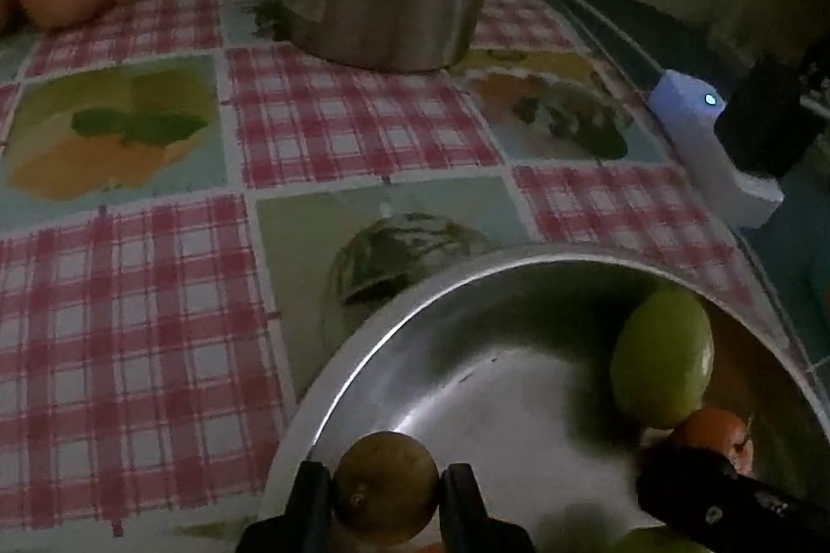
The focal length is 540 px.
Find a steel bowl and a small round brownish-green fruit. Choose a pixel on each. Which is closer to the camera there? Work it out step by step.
Steel bowl: pixel (488, 361), depth ~ 18.7 cm
Small round brownish-green fruit: pixel (386, 475), depth ~ 11.1 cm
Compare the depths: 11.1 < 18.7
Closer: small round brownish-green fruit
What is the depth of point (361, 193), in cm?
22.5
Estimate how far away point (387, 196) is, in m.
0.226
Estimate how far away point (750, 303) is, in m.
0.237
